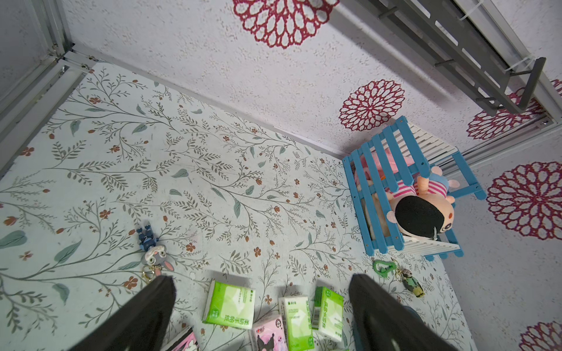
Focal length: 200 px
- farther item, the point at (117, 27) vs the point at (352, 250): the point at (352, 250)
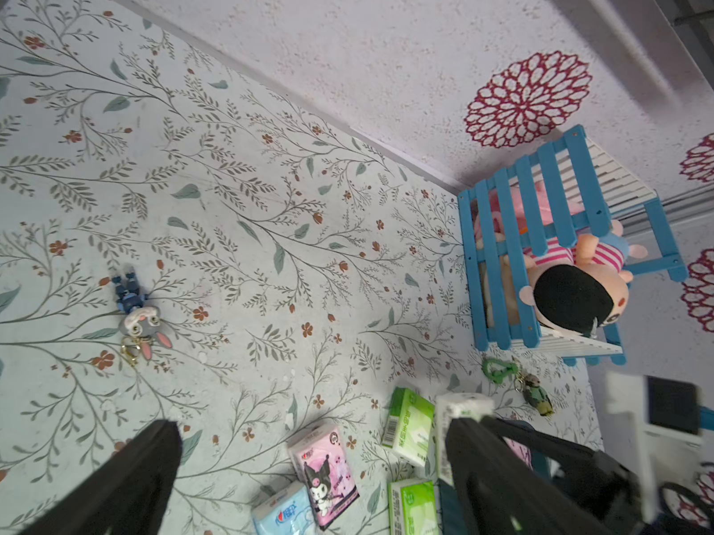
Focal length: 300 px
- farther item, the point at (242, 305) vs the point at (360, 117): the point at (360, 117)
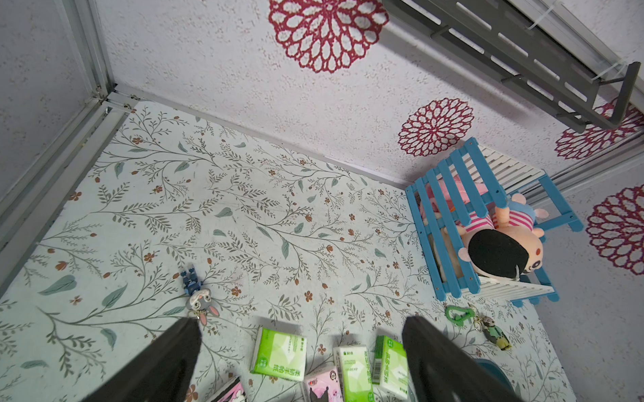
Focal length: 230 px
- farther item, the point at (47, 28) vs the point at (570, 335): the point at (570, 335)
